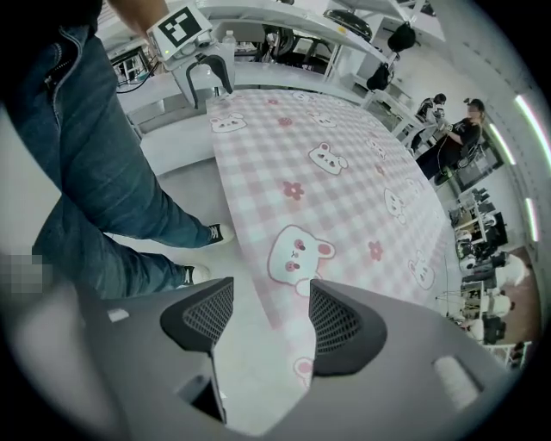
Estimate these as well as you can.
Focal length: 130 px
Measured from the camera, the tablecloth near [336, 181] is 220 millimetres away.
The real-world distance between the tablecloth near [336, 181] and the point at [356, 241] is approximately 111 millimetres.
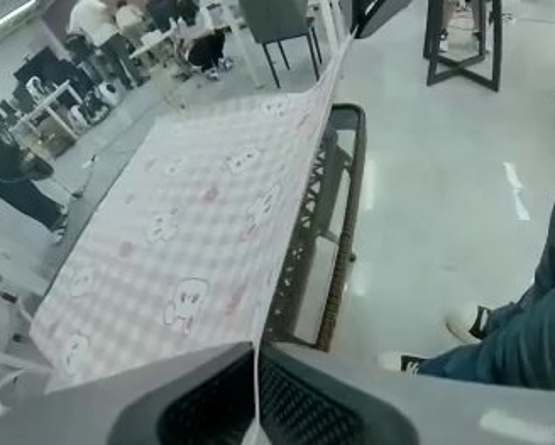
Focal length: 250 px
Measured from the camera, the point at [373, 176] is 1216 millimetres away.
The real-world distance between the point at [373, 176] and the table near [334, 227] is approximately 958 millimetres.
